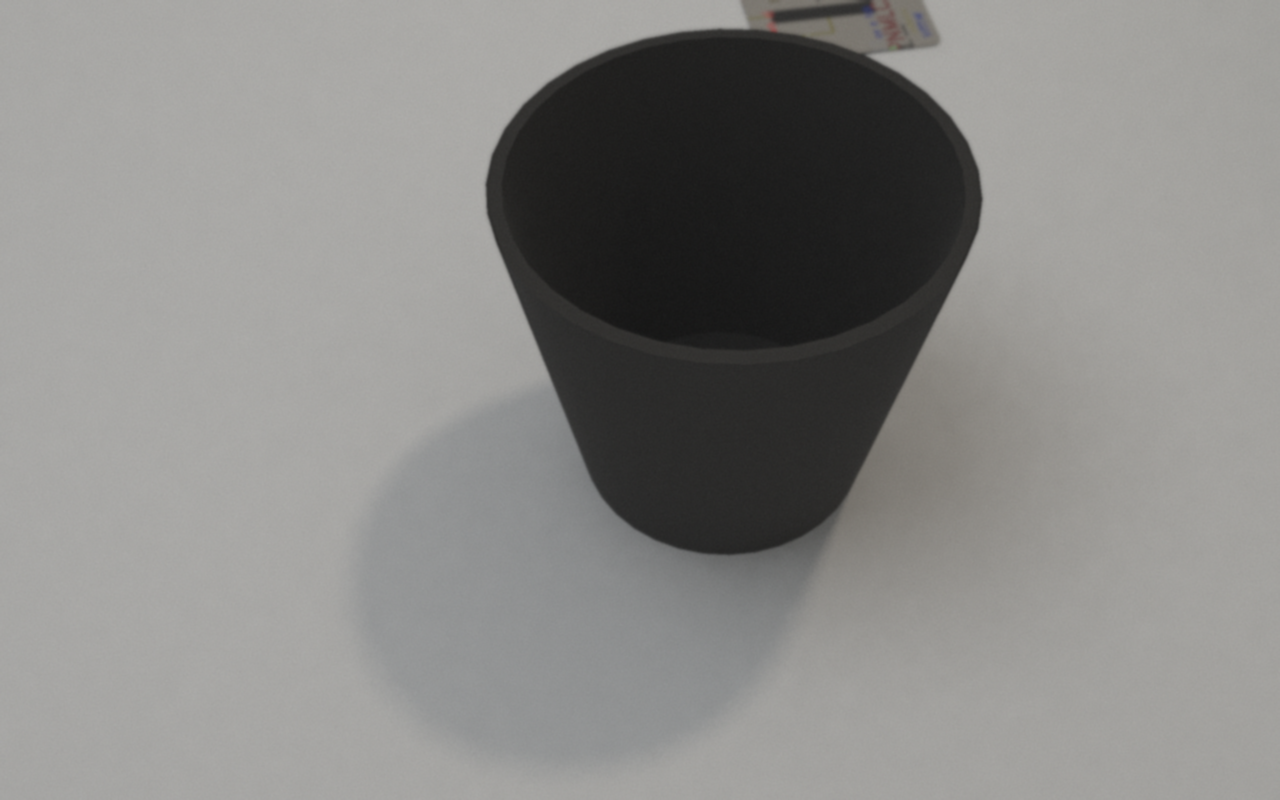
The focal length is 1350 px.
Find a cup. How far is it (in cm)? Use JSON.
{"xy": [730, 252], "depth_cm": 30.8}
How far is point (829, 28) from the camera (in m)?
0.403
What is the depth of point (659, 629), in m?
0.277
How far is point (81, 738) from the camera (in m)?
0.265
